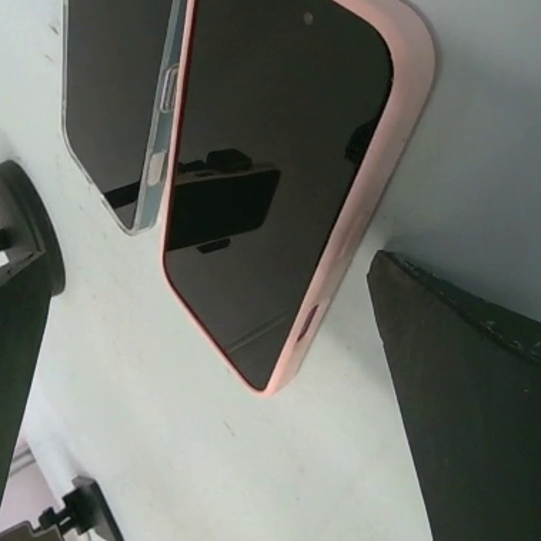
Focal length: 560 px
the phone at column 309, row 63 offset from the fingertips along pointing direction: 27 mm
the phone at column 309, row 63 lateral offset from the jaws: Right 23 mm
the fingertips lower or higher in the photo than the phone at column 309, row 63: Lower
